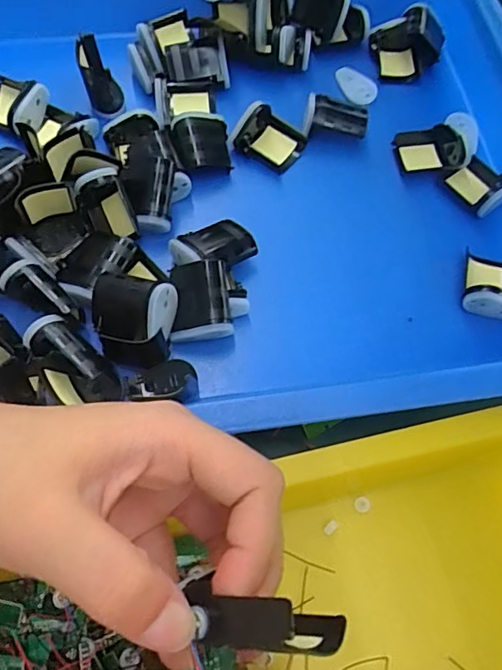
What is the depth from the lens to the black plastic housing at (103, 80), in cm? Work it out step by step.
Opposite edges: (83, 34), (111, 118)
Real size across the line of sight ≈ 5.8 cm
Size in pixels = √((111 − 83)² + (118 − 34)²) = 89 px
Focal length ≈ 520 px
Distance = focal length × real size / size in pixels = 520 × 5.8 / 89 = 33.9 cm
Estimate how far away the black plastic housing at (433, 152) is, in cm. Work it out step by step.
Opposite edges: (396, 158), (463, 142)
Real size across the line of sight ≈ 4.7 cm
Size in pixels = √((463 − 396)² + (158 − 142)²) = 69 px
Distance = focal length × real size / size in pixels = 520 × 4.7 / 69 = 35.4 cm
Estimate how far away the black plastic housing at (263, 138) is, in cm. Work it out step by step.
Opposite edges: (240, 118), (298, 158)
Real size across the line of sight ≈ 4.7 cm
Size in pixels = √((298 − 240)² + (158 − 118)²) = 70 px
Distance = focal length × real size / size in pixels = 520 × 4.7 / 70 = 34.9 cm
